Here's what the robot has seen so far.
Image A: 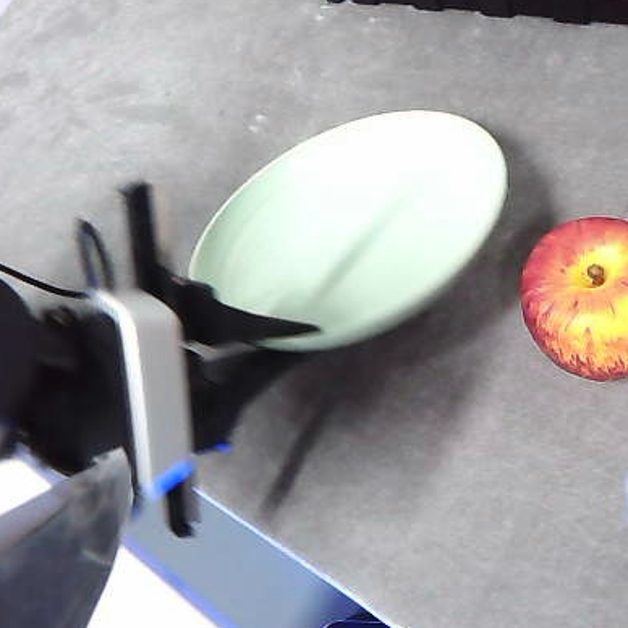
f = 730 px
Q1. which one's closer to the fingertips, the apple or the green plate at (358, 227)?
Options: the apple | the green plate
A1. the apple

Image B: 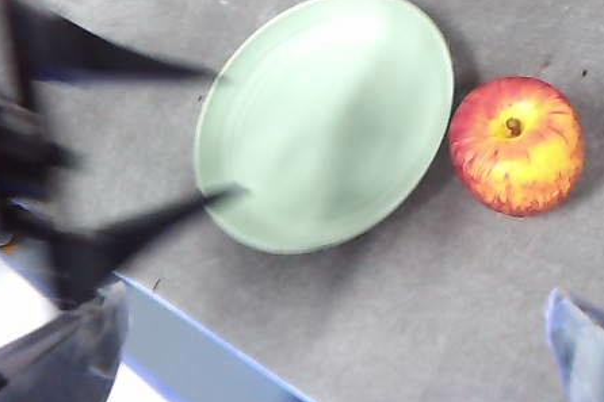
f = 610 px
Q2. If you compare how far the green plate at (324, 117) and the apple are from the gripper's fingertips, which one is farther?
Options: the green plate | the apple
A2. the green plate

